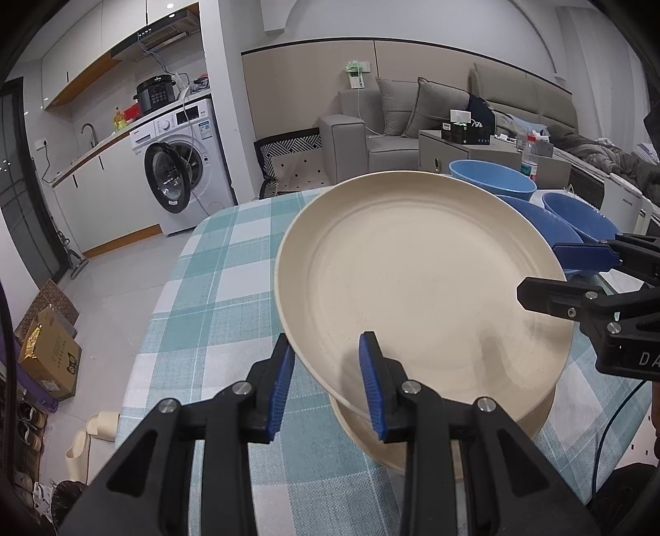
the spot at pixel [434, 396] distance from viewpoint (cm):
7
depth at the spot at pixel [442, 90] (cm):
118
depth margin the spot at pixel [145, 160] over the spot at pixel [216, 331] (cm):
90
real distance the spot at pixel [216, 331] to the spot at pixel [438, 413] (cm):
26
further back: the spot at pixel [438, 413] or the spot at pixel [286, 177]:
spot at pixel [286, 177]
the spot at pixel [395, 280] distance from lens (cm):
16
distance the spot at pixel [286, 177] to the spot at pixel [442, 90] (cm):
142
Euclidean distance the spot at pixel [434, 396] to the spot at pixel [145, 160] (cm):
178
